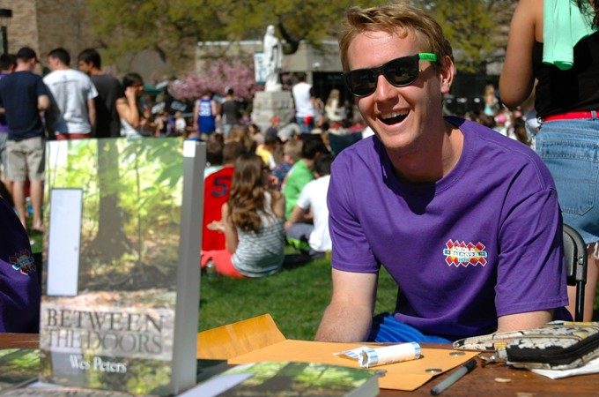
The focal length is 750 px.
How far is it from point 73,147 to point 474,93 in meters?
34.2

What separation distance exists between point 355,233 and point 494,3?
27973mm

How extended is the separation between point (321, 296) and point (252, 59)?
3400 cm

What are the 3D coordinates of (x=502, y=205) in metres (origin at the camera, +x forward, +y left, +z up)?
(2.06, -0.56, -0.02)

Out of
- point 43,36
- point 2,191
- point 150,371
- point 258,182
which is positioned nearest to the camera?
point 150,371

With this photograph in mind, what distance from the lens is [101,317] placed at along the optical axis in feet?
3.67

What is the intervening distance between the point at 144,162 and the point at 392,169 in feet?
4.23

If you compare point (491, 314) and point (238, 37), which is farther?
point (238, 37)

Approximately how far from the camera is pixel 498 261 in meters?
2.09

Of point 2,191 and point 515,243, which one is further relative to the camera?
point 2,191

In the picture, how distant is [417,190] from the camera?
216 cm

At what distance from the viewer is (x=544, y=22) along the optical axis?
2.81m

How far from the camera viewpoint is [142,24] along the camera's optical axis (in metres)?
31.7

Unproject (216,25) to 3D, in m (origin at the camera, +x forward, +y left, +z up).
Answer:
(31.48, 3.51, 7.30)

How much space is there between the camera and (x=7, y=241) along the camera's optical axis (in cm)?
229

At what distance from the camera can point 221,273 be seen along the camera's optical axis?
691 cm

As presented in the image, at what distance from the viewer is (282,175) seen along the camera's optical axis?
10.4 m

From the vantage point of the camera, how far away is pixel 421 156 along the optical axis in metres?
2.14

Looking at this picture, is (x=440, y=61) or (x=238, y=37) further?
(x=238, y=37)

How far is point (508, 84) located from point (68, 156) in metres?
2.29

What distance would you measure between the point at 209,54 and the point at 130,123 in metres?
29.6

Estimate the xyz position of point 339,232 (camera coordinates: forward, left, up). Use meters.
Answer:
(2.40, -0.13, -0.11)

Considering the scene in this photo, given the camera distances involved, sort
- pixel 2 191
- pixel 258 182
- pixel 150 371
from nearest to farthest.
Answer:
pixel 150 371, pixel 2 191, pixel 258 182
